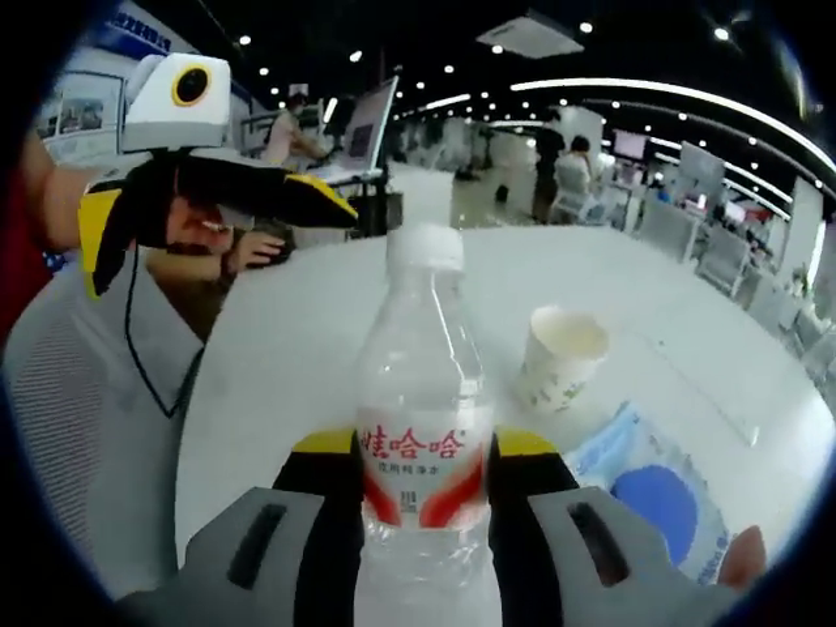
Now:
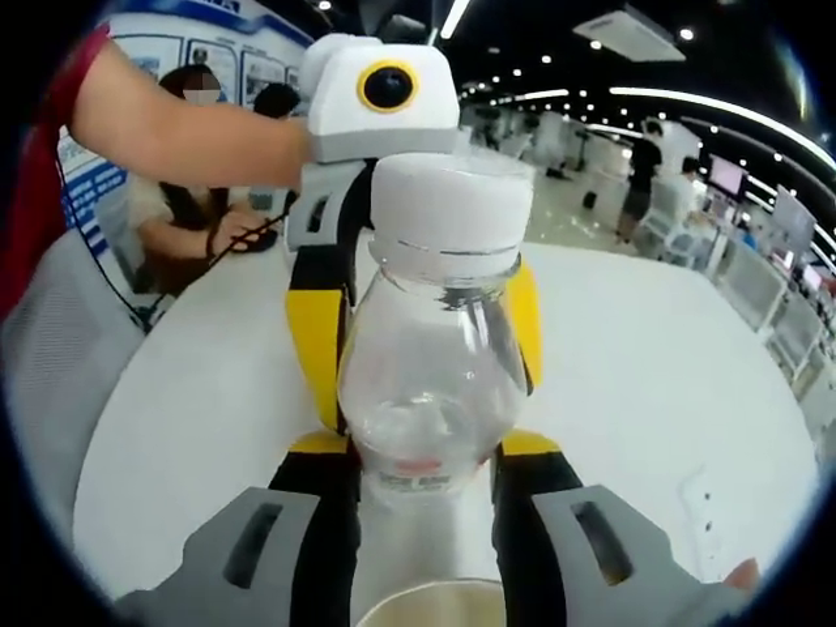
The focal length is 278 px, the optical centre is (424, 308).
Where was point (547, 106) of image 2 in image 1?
[450, 112]
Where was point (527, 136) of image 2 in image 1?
[437, 147]
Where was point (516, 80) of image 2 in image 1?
[420, 92]
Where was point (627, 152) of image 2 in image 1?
[531, 141]
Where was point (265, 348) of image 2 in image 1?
[345, 309]
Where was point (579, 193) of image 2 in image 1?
[490, 190]
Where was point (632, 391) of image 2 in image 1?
[573, 290]
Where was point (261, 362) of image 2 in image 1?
[349, 316]
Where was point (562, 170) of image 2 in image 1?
[470, 171]
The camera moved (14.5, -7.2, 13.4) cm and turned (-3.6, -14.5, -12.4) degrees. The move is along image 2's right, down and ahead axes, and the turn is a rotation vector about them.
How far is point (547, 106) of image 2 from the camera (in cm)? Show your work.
Match in image 1: (450, 112)
Lens distortion: too large to triangulate
Depth ≈ 352.9 cm
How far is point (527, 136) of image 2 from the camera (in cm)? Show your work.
Match in image 1: (437, 147)
Lens distortion: too large to triangulate
Depth ≈ 399.3 cm
